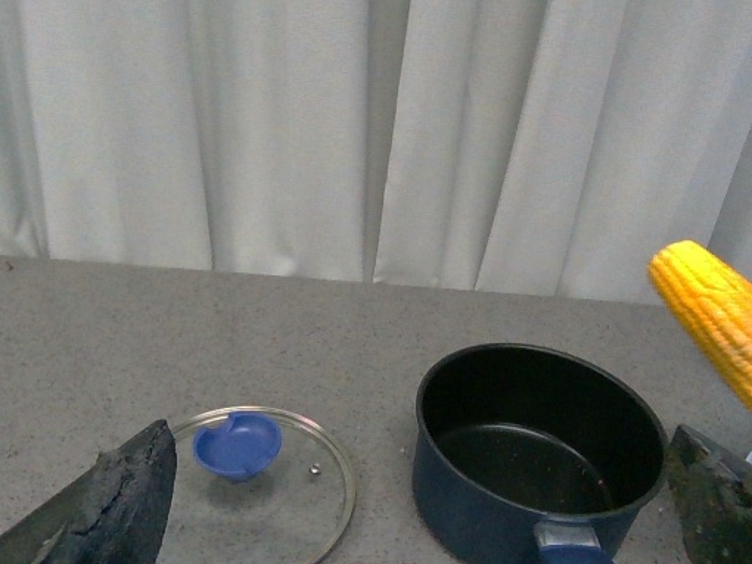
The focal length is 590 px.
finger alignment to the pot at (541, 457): Right: 5.4 inches / down: 10.2 inches.
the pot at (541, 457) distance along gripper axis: 11.3 inches.
